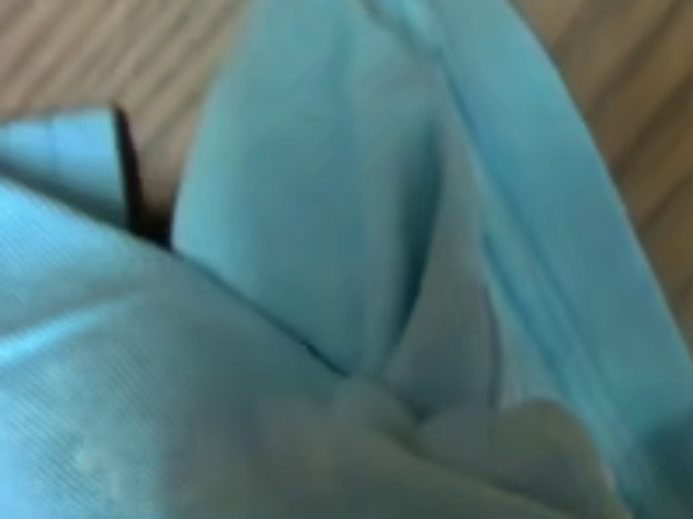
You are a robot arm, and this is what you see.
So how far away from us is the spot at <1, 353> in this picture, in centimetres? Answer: 18.8 centimetres
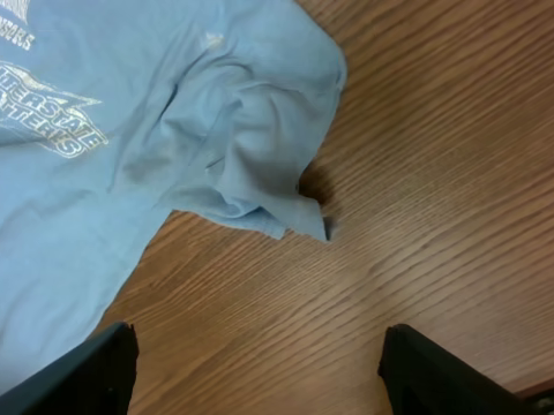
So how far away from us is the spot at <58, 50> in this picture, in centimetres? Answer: 25.4 centimetres
